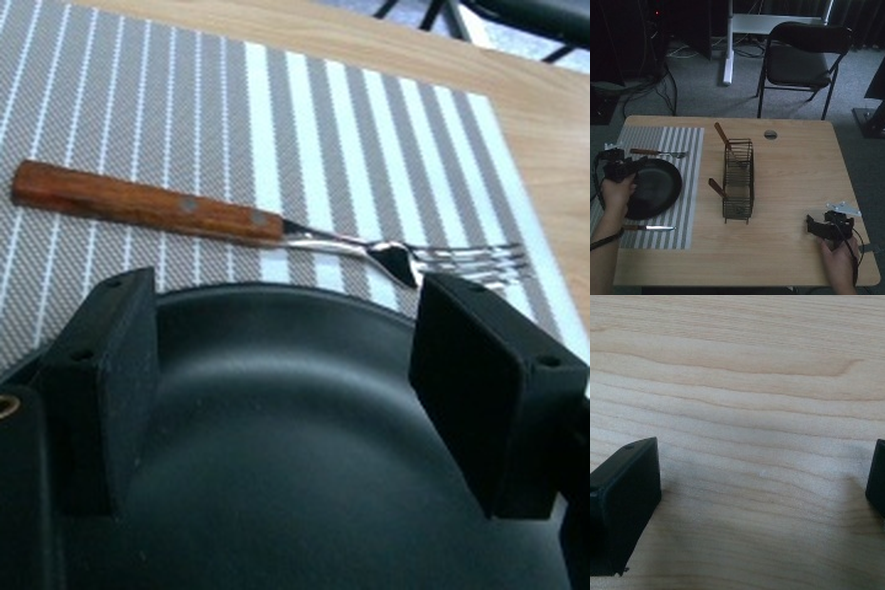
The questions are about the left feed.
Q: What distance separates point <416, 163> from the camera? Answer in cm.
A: The camera is 27.3 cm from point <416, 163>.
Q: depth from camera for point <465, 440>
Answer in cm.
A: Somewhere near 9.1 cm.
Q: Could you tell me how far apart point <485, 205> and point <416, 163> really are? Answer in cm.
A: It's about 4.0 cm.
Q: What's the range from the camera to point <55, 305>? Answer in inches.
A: The depth is 6.6 in.
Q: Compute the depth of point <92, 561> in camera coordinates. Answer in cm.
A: The depth is 11.5 cm.
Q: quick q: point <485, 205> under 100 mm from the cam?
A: no
